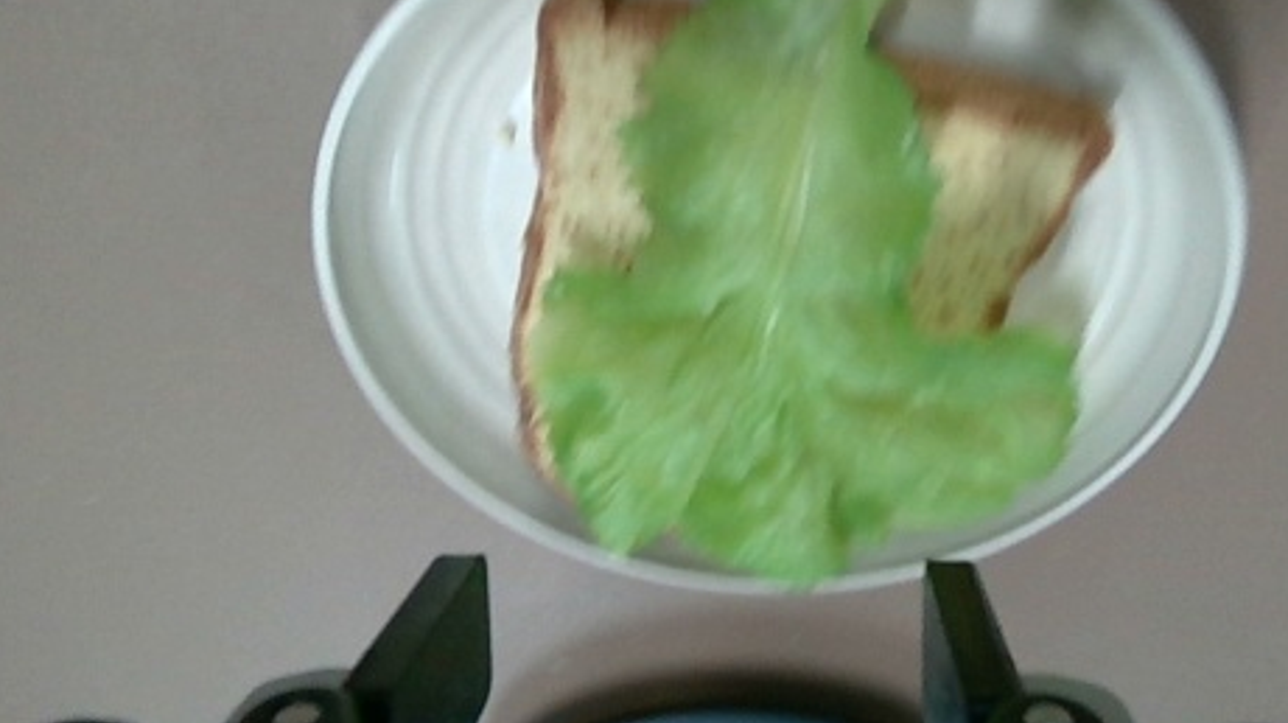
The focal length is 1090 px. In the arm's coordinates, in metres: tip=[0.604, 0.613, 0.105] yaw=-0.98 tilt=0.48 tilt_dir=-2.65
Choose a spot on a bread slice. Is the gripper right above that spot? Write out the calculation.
Bread slice: pixel (1012, 141)
Spot straight below the gripper: (745, 322)
Error right in the picture ≈ 0.053 m
Error up in the picture ≈ 0.031 m
Picture right, in the arm's axes = (cos(yaw), sin(yaw)) = (cos(-0.98), sin(-0.98)) = (0.557, -0.830)
Picture up, in the arm's axes = (-sin(yaw), cos(yaw)) = (0.830, 0.557)
Move = error right × picture right + error up × picture up = 0.053 × (0.557, -0.830) + 0.031 × (0.830, 0.557) = (0.055, -0.027) m
New position = tip + move = (0.604, 0.613) + (0.055, -0.027) = (0.659, 0.586) m
Distance to move = √(0.055² + (-0.027)²) = 0.061 m
Lined up (within 0.02 m)? 0.061 ≥ 0.02, so no
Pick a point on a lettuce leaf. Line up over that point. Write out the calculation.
Lettuce leaf: pixel (743, 390)
Spot straight below the gripper: (745, 322)
Error right in the picture ≈ -0.001 m
Error up in the picture ≈ -0.018 m
Picture right, in the arm's axes = (cos(yaw), sin(yaw)) = (cos(-0.98), sin(-0.98)) = (0.557, -0.830)
Picture up, in the arm's axes = (-sin(yaw), cos(yaw)) = (0.830, 0.557)
Move = error right × picture right + error up × picture up = -0.001 × (0.557, -0.830) + (-0.018) × (0.830, 0.557) = (-0.015, -0.009) m
New position = tip + move = (0.604, 0.613) + (-0.015, -0.009) = (0.589, 0.604) m
Distance to move = √((-0.015)² + (-0.009)²) = 0.017 m
Lined up already (within 0.02 m)? 0.017 < 0.02, so yes
